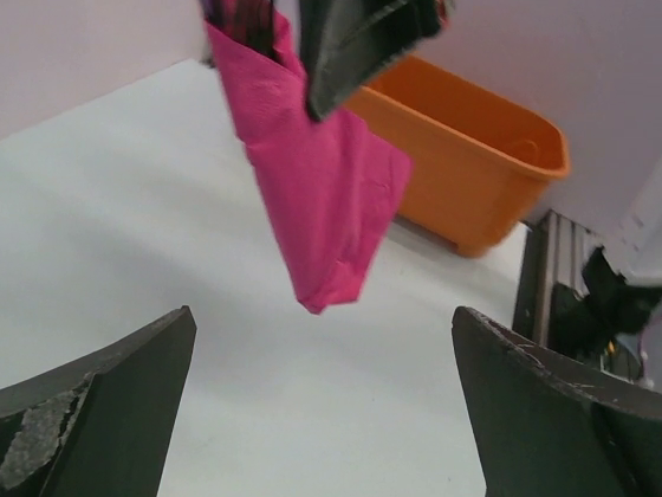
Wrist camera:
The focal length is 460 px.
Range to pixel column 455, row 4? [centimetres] 75.5 cm
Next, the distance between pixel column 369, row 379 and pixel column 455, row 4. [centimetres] 61.4 cm
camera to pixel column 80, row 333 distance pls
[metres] 0.444 m
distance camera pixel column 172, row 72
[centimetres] 85.1 cm
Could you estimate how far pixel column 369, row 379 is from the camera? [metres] 0.499 m
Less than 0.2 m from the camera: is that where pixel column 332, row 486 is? no
